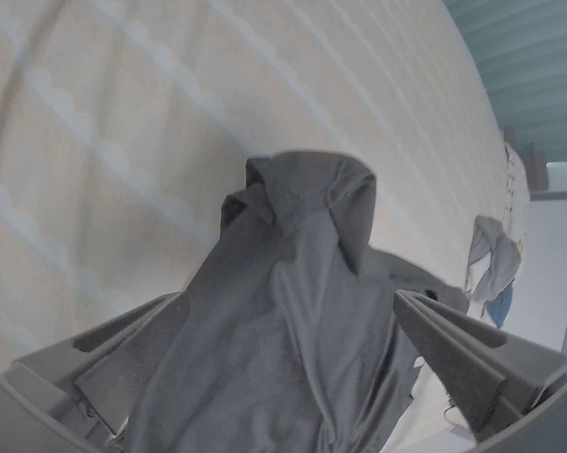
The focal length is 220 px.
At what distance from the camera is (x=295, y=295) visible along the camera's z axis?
195 mm

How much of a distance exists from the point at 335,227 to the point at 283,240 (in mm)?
58

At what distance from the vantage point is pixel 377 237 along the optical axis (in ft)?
0.849

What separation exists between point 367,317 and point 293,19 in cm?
34.8

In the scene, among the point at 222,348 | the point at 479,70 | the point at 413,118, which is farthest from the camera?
the point at 479,70

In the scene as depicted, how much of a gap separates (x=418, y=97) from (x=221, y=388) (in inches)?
18.57

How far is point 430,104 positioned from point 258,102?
36.0 centimetres

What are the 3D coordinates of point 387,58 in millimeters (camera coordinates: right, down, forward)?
(158, -246, 254)

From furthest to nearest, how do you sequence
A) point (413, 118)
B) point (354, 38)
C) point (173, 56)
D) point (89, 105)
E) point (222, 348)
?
point (413, 118), point (354, 38), point (222, 348), point (173, 56), point (89, 105)

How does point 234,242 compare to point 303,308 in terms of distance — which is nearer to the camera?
point 234,242

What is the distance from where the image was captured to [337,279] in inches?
8.70

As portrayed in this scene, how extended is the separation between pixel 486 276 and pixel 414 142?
1.438 ft

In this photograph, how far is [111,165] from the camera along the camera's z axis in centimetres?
12.1

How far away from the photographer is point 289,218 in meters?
0.173

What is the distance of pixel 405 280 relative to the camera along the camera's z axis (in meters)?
0.290

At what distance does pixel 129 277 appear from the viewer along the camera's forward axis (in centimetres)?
13.6

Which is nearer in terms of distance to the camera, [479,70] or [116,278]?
[116,278]

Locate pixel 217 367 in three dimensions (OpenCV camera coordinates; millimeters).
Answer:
(-53, 116, 166)

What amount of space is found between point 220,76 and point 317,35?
0.132 metres

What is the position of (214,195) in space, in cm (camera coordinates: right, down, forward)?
(-5.1, -2.2, 15.9)

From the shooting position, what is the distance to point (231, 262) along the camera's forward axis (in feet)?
0.534

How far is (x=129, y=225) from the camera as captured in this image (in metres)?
0.132

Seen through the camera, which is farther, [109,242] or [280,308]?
[280,308]
